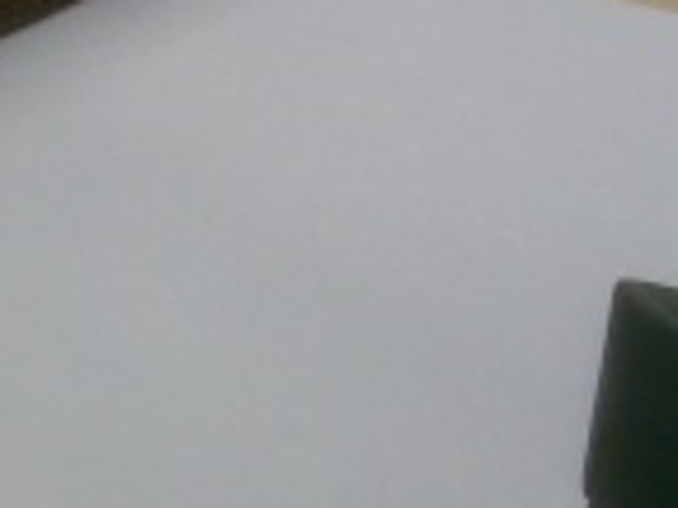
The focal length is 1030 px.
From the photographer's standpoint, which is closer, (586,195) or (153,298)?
(153,298)

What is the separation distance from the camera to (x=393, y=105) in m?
0.39

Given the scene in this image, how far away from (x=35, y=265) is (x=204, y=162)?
0.08 meters

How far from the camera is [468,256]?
317 mm

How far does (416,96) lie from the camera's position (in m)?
0.40

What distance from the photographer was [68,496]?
0.23m

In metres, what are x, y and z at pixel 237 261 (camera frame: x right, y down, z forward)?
(-0.032, 0.002, 0.312)

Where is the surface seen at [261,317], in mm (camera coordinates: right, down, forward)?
(-23, 18, 290)

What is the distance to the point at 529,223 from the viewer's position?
1.087ft

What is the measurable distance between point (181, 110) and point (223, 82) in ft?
0.09

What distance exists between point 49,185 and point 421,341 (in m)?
0.14

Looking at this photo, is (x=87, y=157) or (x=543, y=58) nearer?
(x=87, y=157)

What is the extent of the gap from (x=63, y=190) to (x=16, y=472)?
13.1 cm

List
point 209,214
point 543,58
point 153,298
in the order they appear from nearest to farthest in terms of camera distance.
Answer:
1. point 153,298
2. point 209,214
3. point 543,58

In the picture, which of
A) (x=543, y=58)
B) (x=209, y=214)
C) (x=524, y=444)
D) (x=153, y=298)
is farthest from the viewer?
(x=543, y=58)

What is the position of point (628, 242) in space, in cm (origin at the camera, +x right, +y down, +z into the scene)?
(8.3, -0.3, 32.5)

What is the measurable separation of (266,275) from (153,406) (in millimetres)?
63

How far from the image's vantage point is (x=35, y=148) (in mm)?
366

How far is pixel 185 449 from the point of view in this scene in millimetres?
248

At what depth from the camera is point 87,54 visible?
1.422ft

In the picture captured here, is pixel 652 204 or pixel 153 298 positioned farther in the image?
pixel 652 204

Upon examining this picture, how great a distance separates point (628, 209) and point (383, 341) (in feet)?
0.33

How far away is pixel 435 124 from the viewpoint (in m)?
0.38
